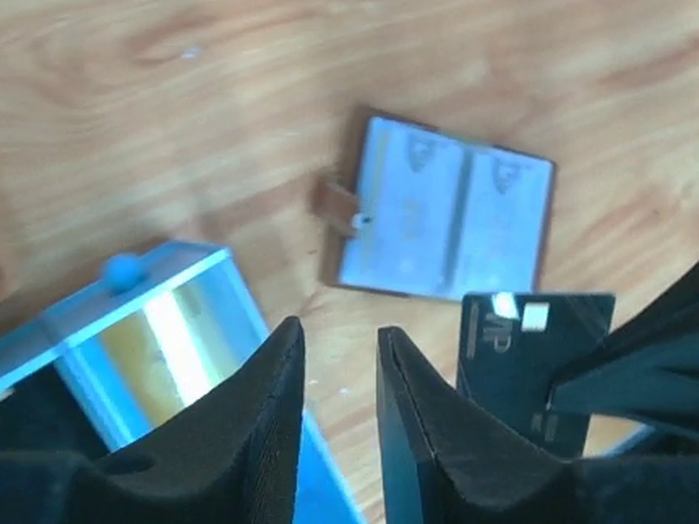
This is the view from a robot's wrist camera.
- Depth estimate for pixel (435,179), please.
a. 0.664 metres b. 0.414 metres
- b
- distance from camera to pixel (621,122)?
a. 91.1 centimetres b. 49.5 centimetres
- b
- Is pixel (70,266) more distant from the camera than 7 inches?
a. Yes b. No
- a
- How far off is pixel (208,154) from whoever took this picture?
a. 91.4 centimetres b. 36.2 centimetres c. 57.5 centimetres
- b
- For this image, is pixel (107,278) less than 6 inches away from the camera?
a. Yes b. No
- b
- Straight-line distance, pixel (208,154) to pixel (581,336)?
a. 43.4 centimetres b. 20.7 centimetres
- b
